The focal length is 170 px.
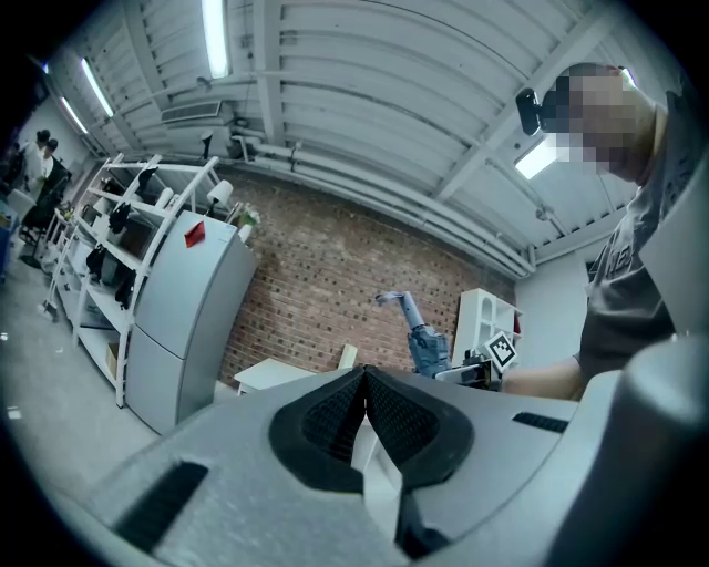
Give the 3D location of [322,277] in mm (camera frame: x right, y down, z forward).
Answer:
(-316, -60, 1513)

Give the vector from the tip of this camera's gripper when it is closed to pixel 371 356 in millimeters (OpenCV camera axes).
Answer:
(120, 597, 1327)

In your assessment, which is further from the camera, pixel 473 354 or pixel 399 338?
pixel 399 338

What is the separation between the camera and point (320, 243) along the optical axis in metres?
1.588

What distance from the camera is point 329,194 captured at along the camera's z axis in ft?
5.745

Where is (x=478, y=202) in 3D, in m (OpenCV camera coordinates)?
(1.396, -0.952, 1.586)

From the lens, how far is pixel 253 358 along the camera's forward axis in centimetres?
121.8

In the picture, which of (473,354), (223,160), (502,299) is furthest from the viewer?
(502,299)

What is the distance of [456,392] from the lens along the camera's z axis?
7.4 centimetres

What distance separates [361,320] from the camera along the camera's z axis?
149.7 centimetres

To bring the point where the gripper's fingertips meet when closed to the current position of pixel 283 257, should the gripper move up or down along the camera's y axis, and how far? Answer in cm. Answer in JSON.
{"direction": "up", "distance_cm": 30.1}

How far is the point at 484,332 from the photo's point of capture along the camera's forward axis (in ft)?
4.670

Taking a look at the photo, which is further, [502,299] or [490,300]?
[502,299]

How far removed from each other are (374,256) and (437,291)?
789 millimetres

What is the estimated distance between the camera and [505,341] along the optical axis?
0.277 meters

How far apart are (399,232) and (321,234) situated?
86.1 centimetres

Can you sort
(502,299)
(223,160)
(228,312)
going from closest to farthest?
(228,312) → (223,160) → (502,299)

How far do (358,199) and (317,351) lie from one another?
164.9 cm

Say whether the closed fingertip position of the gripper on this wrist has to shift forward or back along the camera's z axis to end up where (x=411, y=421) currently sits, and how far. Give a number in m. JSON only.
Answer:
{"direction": "back", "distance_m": 0.047}

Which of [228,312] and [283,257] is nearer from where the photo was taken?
[228,312]

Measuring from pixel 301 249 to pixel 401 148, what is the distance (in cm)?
141.5

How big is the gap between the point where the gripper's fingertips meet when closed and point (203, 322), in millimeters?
1167

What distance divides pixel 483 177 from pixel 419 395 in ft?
6.803

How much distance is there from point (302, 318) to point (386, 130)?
1.899 m

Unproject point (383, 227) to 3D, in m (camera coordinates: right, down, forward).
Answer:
(0.292, -0.626, 1.791)

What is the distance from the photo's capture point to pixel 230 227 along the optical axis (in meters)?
0.843

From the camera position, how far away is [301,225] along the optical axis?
5.214 feet
